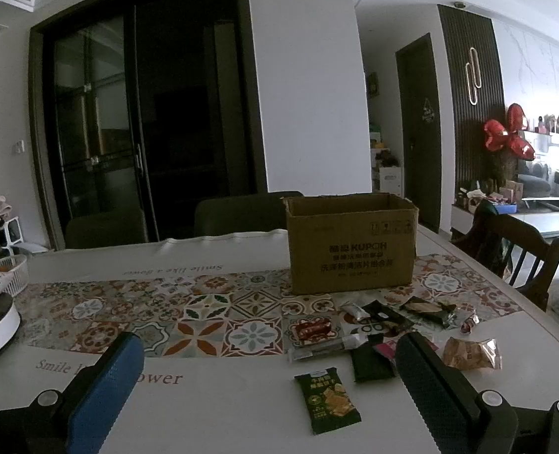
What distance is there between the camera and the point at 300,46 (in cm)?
145.1

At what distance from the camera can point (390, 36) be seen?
3.012 metres

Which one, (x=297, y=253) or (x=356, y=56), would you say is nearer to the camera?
(x=297, y=253)

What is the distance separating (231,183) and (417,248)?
1280 millimetres

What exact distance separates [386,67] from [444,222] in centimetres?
222.9

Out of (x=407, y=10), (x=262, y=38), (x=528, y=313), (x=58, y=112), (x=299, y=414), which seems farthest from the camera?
(x=407, y=10)

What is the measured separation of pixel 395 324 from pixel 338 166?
4.386ft

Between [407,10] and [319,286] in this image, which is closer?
[319,286]

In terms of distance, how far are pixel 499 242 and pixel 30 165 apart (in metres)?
2.510

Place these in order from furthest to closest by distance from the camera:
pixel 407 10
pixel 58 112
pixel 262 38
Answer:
pixel 407 10, pixel 58 112, pixel 262 38

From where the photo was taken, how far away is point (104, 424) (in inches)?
2.60

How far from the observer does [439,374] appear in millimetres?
74

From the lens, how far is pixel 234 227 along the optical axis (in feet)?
3.174

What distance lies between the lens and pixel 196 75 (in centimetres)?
162.5

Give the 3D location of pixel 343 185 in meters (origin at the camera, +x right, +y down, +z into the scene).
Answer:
(0.360, -0.233, 1.679)

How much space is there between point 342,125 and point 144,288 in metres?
1.353

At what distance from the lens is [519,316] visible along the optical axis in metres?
0.378

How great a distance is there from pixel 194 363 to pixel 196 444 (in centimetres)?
13.8

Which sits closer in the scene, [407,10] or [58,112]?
[58,112]

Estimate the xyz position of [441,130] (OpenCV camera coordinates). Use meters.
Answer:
(1.558, -0.947, 2.548)

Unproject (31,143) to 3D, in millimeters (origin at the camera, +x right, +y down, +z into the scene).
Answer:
(-1653, -604, 1497)

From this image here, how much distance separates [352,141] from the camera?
161.2 centimetres

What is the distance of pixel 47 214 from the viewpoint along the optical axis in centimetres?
164.6
